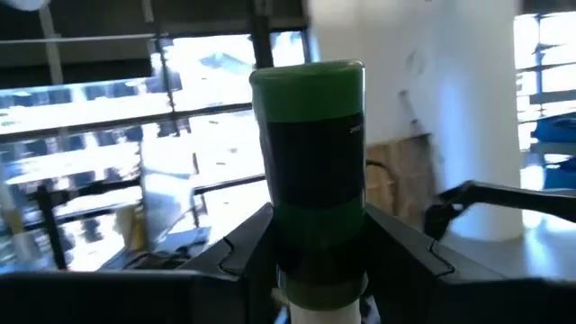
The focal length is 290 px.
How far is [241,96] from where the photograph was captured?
3234 millimetres

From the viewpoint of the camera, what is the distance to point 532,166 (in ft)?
10.807

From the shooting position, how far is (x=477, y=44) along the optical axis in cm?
278.4

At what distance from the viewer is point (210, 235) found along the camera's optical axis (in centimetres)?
135.1

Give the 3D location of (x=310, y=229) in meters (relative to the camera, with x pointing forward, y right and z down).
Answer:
(0.085, 0.006, 0.019)

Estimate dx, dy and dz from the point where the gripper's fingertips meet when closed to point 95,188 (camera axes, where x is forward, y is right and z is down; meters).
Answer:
(0.923, -0.706, 0.065)

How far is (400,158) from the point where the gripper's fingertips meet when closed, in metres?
3.684

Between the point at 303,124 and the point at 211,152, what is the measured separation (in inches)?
128.49

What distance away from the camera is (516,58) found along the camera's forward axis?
8.378 feet

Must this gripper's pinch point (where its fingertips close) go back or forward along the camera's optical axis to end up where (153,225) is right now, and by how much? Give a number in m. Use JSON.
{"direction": "forward", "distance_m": 0.860}

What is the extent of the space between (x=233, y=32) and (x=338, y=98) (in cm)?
344.0

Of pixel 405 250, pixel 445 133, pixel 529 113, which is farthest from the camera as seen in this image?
pixel 529 113

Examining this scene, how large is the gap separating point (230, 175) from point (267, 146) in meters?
3.294

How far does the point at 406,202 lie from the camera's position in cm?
362.3

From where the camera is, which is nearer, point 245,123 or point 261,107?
point 261,107

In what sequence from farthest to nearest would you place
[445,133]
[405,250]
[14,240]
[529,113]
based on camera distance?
[529,113] > [445,133] > [14,240] > [405,250]

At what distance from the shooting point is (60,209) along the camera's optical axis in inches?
37.54

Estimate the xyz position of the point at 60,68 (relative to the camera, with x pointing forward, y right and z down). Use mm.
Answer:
(2637, -2104, -879)

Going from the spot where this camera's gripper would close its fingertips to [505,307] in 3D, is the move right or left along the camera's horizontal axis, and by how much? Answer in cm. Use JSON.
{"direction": "right", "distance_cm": 2.0}

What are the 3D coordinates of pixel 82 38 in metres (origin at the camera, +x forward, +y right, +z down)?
(2.667, -1.929, -1.173)

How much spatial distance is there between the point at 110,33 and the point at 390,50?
9.471 ft

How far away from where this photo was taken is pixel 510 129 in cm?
273.7

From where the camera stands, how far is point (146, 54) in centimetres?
285.7

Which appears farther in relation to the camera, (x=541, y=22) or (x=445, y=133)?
(x=541, y=22)

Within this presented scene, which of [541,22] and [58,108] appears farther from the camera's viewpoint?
[541,22]

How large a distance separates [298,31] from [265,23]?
3.157 m

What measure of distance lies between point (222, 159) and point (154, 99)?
92.8 centimetres
